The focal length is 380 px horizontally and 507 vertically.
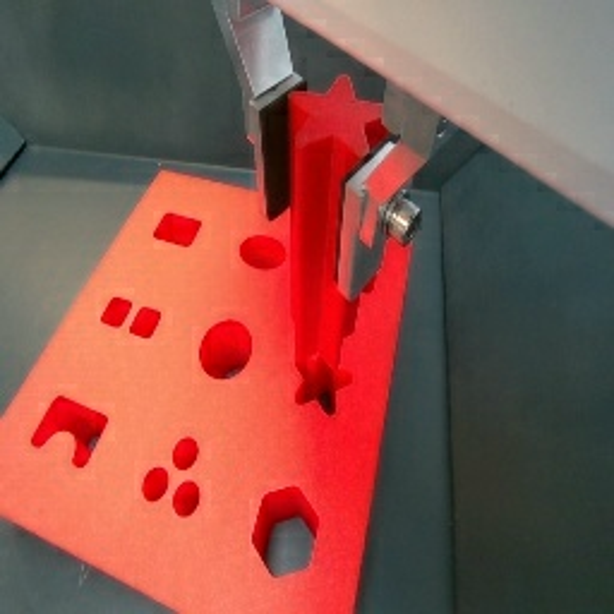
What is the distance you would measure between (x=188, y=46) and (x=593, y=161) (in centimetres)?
37.7

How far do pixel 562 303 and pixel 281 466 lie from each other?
0.192 m

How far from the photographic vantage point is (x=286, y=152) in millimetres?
147

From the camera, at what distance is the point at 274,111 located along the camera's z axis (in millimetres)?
135

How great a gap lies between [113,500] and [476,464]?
22.3 centimetres

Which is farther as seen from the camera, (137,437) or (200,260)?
(200,260)

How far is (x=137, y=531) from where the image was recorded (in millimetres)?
202

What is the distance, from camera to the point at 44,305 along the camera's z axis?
0.341 metres

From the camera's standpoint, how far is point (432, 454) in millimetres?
265

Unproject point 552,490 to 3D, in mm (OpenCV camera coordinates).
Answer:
(137, 75, 201)

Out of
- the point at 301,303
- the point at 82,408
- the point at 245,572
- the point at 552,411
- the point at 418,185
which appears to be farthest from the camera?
the point at 418,185

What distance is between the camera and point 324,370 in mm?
256

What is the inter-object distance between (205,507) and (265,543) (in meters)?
0.047

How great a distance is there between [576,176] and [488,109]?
0.016 metres

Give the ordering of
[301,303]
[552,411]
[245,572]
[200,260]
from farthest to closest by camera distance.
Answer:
[200,260]
[552,411]
[245,572]
[301,303]

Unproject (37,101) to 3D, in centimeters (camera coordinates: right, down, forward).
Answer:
(-29.9, -17.5, 42.2)

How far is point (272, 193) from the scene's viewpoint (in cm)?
15.3

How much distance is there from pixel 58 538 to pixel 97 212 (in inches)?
10.72

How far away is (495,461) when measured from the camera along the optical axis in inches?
9.16

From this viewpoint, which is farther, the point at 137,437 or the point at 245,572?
the point at 137,437

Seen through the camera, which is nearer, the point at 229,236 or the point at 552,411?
the point at 552,411

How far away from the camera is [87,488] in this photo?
0.213 metres

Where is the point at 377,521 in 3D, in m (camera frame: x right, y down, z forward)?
(0.051, 0.107, 0.246)
